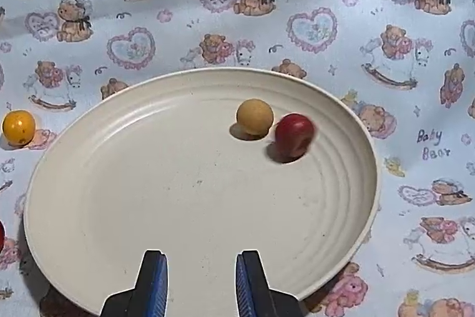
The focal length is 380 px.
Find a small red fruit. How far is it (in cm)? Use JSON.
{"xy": [293, 132], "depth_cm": 21.7}
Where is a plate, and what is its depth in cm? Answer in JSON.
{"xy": [151, 168], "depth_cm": 23.7}
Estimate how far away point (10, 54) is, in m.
0.27
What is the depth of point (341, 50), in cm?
25.3
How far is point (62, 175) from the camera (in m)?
0.23
